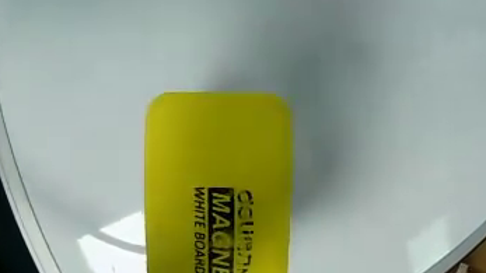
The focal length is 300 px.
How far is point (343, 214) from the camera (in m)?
0.19
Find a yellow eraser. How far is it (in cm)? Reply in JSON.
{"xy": [219, 147], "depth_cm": 8.8}
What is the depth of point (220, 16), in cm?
17.5
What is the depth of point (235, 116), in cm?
9.0
